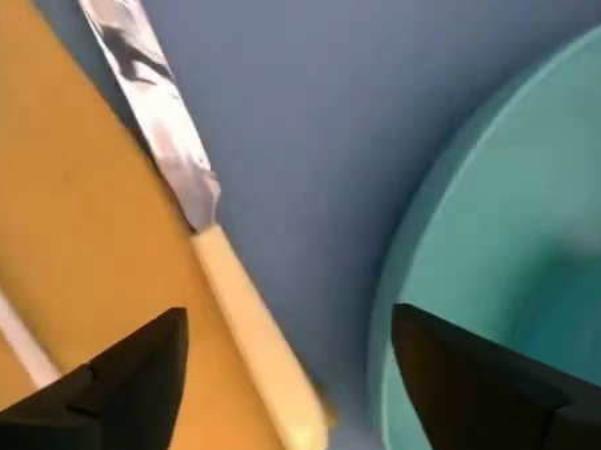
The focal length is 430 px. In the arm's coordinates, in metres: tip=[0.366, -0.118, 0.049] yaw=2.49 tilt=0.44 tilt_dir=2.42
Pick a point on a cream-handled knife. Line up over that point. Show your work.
Cream-handled knife: pixel (243, 320)
Where the gripper would land: (235, 270)
Offset right in the image ≈ 0.001 m
Offset up in the image ≈ -0.017 m
Image right, in the arm's axes = (cos(yaw), sin(yaw)) = (cos(2.49), sin(2.49)) = (-0.795, 0.606)
Image up, in the arm's axes = (-sin(yaw), cos(yaw)) = (-0.606, -0.795)
Move = offset right * image right + offset up * image up = 0.001 * (-0.795, 0.606) + (-0.017) * (-0.606, -0.795) = (0.010, 0.014) m
Goal = tip + move = (0.366, -0.118) + (0.010, 0.014) = (0.376, -0.104) m
Distance to move = sqrt(0.010^2 + 0.014^2) = 0.017 m
Lined up to begin with (within 0.02 m)? 0.017 < 0.02, so yes
